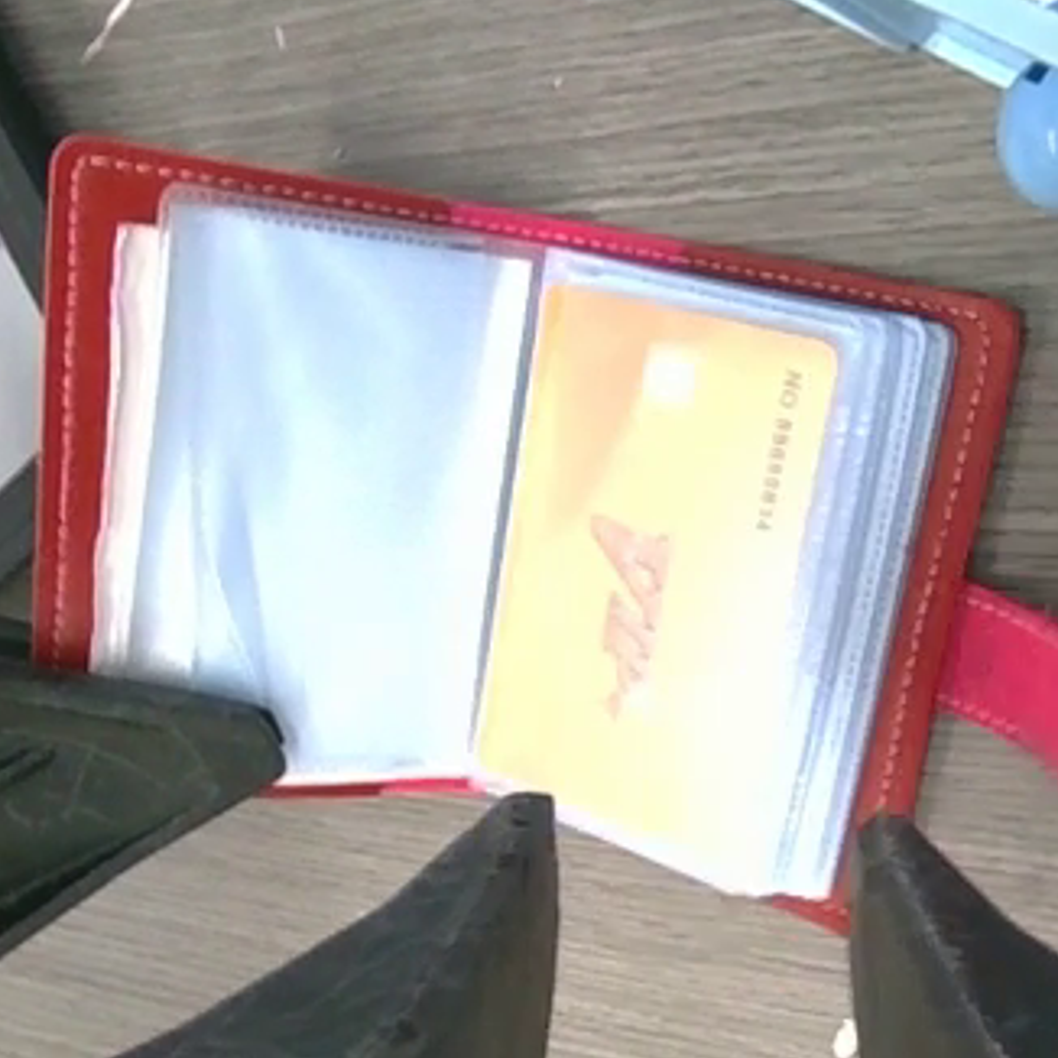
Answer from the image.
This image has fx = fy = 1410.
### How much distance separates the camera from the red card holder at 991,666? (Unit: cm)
Approx. 21.8 centimetres

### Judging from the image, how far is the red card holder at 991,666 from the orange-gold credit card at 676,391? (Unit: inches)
Approx. 2.6 inches

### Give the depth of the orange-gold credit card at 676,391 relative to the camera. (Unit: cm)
Approx. 21.8 centimetres

